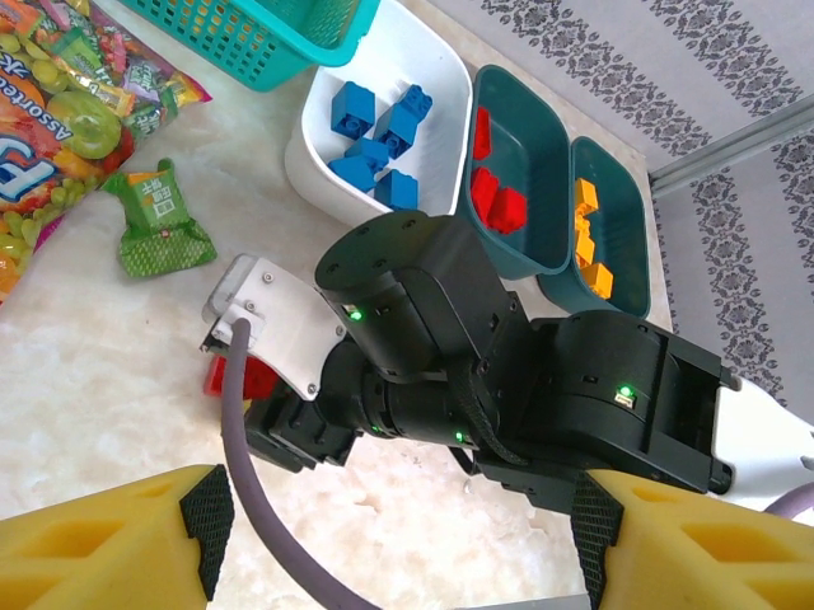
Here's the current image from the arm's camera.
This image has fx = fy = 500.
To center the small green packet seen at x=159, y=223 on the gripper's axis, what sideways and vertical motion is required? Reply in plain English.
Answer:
The sideways and vertical offset from the gripper's axis to the small green packet seen at x=159, y=223 is 171 millimeters to the left and 27 millimeters down.
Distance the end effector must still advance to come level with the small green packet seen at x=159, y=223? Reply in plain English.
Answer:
The small green packet seen at x=159, y=223 is 271 millimeters ahead.
